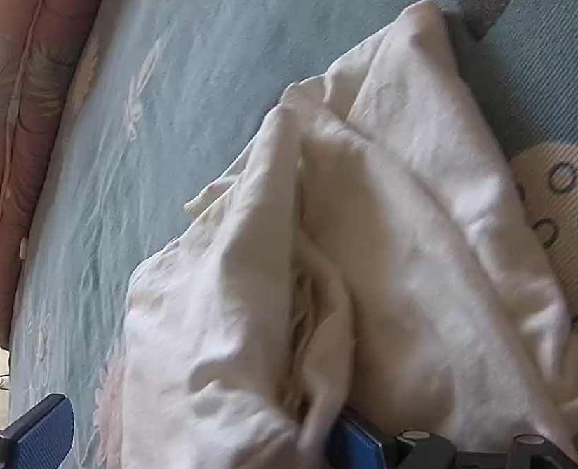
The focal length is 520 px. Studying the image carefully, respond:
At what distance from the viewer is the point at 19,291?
3.984 feet

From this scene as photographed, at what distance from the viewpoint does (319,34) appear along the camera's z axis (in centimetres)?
23.7

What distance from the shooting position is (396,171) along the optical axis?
0.146 metres

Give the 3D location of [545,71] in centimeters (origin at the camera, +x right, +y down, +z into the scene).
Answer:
(7.6, -4.8, 13.5)

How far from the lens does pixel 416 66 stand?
159 mm

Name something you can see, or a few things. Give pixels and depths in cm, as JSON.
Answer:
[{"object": "rolled pink quilt", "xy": [48, 15], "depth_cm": 84.8}, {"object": "garment", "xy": [391, 240], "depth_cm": 13.9}]

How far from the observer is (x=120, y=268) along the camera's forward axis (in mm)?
482

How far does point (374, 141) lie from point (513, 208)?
0.165 feet

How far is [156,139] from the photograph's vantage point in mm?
430

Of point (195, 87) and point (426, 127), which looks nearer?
point (426, 127)

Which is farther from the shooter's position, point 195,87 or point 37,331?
point 37,331

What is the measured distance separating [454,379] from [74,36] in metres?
0.968

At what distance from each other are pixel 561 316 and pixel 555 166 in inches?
1.82

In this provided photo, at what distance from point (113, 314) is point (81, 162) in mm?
321

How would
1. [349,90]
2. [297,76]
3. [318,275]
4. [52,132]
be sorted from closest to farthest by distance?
[318,275] → [349,90] → [297,76] → [52,132]

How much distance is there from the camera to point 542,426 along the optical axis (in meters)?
0.095

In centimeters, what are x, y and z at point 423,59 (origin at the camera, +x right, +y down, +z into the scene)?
(4.4, -5.6, 15.7)

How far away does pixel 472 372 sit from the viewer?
11.0 centimetres
